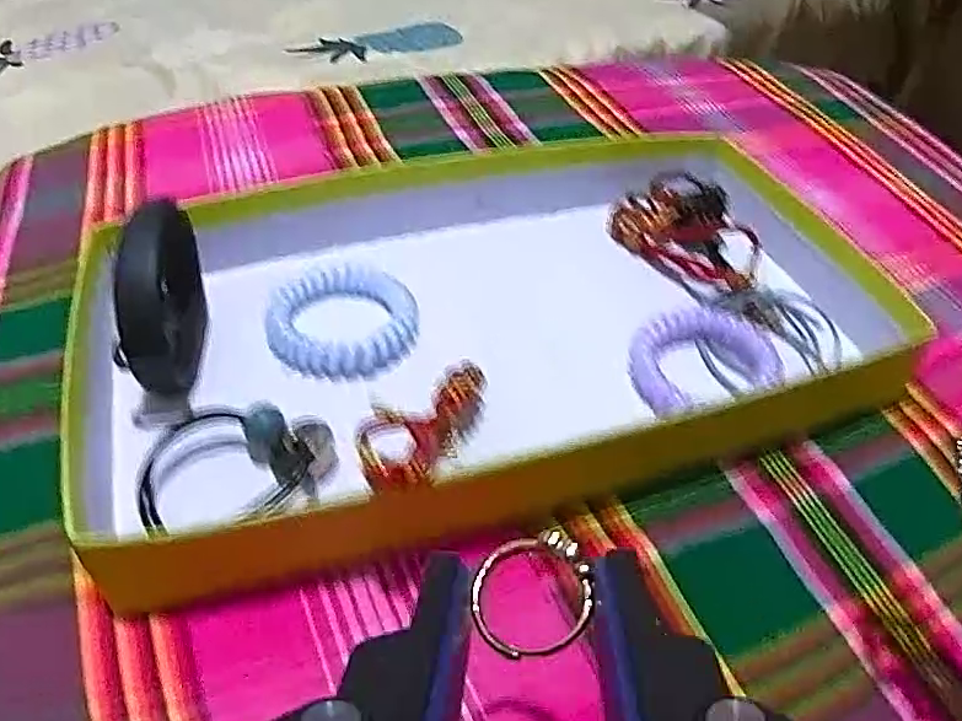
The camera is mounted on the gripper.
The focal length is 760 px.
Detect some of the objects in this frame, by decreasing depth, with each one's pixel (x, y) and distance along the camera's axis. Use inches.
yellow shallow box: [509, 262]; 11.9 in
purple spiral hair tie: [732, 339]; 10.6 in
blue spiral hair tie: [370, 356]; 9.7 in
black hair tie: [160, 301]; 8.1 in

